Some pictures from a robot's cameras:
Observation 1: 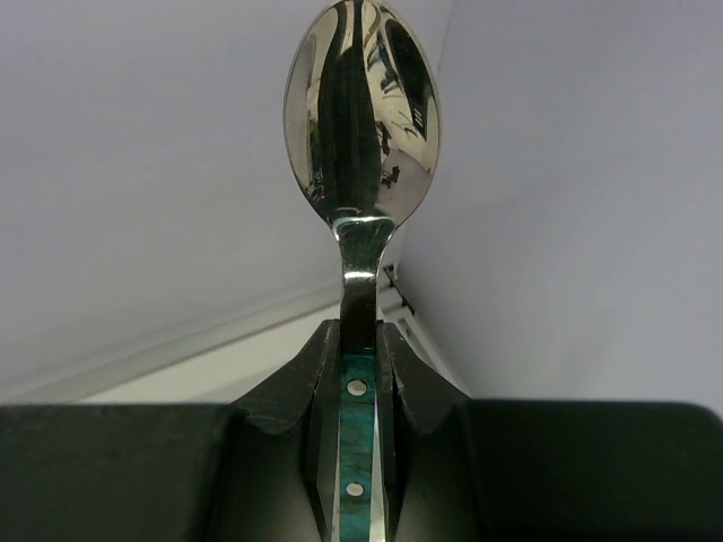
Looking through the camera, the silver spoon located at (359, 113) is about 119 millimetres away.
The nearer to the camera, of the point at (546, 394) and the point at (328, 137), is the point at (328, 137).
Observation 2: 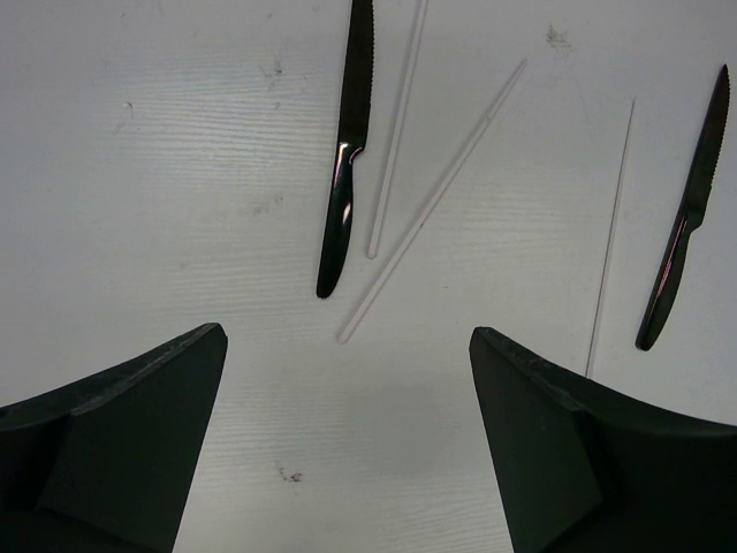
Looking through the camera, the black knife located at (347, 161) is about 295 millimetres away.
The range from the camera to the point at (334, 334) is 307 millimetres.
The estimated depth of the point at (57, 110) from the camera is 273 millimetres.
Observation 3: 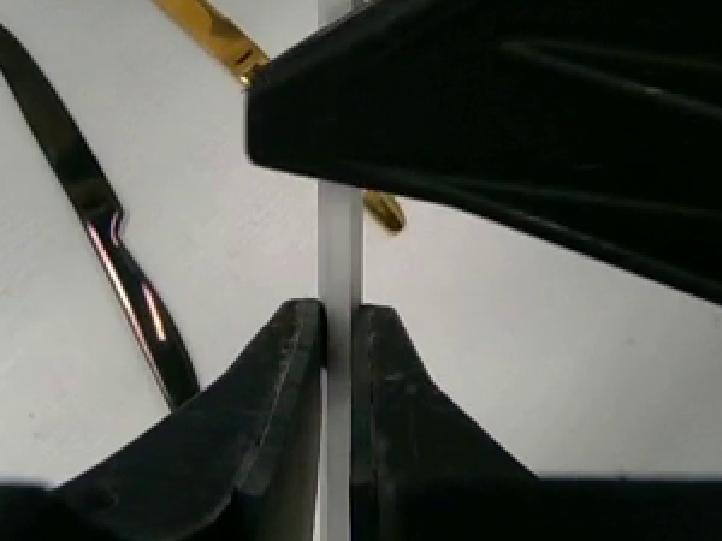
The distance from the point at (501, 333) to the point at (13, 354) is 218 millimetres.
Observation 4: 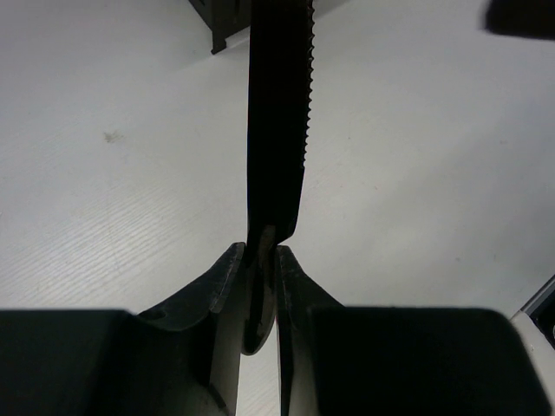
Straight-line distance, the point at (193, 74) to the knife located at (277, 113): 334 millimetres.
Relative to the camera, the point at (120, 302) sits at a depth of 337 millimetres.
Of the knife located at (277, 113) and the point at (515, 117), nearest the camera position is the knife located at (277, 113).
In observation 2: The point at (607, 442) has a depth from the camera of 67 millimetres.
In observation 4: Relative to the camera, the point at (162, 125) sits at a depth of 378 millimetres.
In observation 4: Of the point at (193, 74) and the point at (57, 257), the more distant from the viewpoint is the point at (193, 74).
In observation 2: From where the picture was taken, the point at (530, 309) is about 324 millimetres away.
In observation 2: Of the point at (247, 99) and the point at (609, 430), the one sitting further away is the point at (247, 99).
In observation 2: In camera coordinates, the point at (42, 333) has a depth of 282 millimetres.
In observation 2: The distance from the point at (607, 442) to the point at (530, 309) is 270 millimetres.
